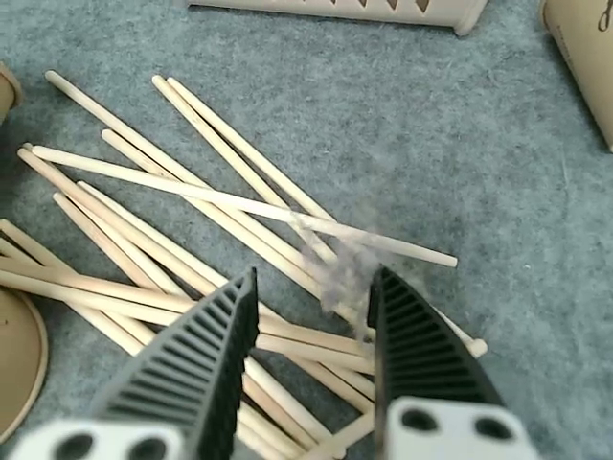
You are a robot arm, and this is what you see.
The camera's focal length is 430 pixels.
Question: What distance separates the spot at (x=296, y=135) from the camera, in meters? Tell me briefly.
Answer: Relative to the camera, the spot at (x=296, y=135) sits at a depth of 0.219 meters.

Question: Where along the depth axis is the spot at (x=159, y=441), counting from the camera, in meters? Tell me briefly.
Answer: The distance between the lens and the spot at (x=159, y=441) is 0.074 meters.

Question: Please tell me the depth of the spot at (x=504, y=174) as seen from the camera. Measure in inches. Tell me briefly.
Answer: The camera is separated from the spot at (x=504, y=174) by 8.3 inches.

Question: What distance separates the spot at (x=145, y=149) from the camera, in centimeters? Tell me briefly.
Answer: The estimated depth of the spot at (x=145, y=149) from the camera is 21.3 centimeters.

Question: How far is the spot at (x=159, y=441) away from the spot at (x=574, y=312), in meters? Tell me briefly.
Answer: The distance separating the spot at (x=159, y=441) and the spot at (x=574, y=312) is roughly 0.184 meters.

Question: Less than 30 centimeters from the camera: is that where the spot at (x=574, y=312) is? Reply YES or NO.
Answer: YES

